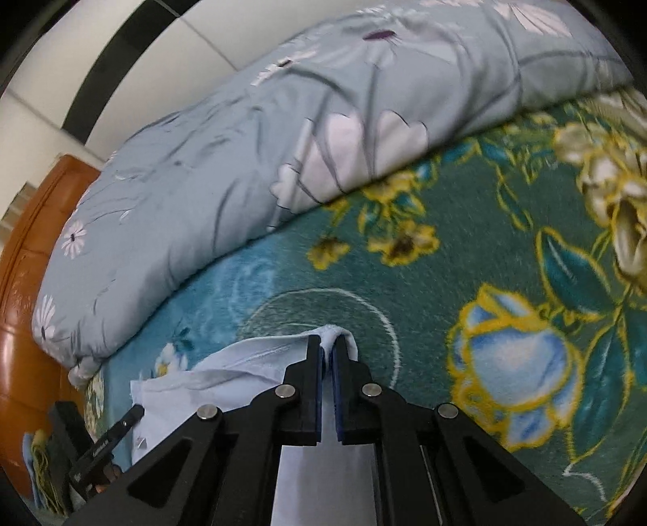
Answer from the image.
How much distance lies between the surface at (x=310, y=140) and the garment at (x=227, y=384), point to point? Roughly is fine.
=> 19 centimeters
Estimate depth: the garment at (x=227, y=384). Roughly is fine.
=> 16 centimeters
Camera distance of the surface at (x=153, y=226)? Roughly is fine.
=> 31 centimeters
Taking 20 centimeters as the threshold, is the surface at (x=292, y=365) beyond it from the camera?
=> nope
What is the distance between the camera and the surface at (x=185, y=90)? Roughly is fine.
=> 94 centimeters
